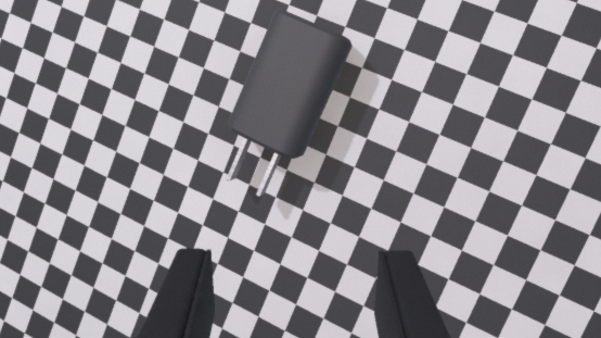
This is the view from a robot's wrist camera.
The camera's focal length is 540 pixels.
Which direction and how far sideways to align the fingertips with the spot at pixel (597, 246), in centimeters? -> About 10.2 cm to the right, I think.
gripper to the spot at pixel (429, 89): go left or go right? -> The spot at pixel (429, 89)? right.
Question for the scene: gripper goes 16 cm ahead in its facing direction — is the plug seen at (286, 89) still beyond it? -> no
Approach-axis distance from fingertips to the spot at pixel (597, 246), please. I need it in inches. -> The spot at pixel (597, 246) is 1.7 in ahead.
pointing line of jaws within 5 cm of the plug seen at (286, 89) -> yes
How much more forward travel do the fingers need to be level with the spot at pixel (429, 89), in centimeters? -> That'd be 7.4 cm.
